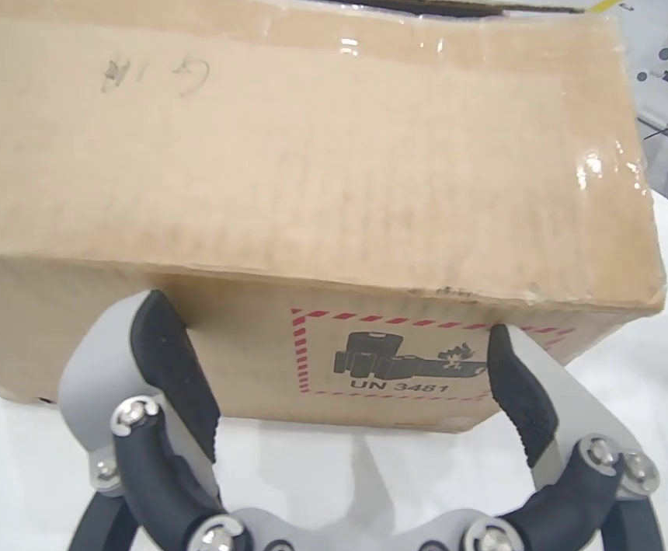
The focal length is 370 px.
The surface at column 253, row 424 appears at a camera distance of 0.233 m.
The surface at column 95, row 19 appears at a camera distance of 0.123 m.
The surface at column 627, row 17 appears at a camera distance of 2.579 m.
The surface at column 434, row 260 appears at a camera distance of 0.102 m.
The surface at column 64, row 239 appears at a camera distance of 0.099 m.
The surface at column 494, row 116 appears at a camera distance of 0.116 m.
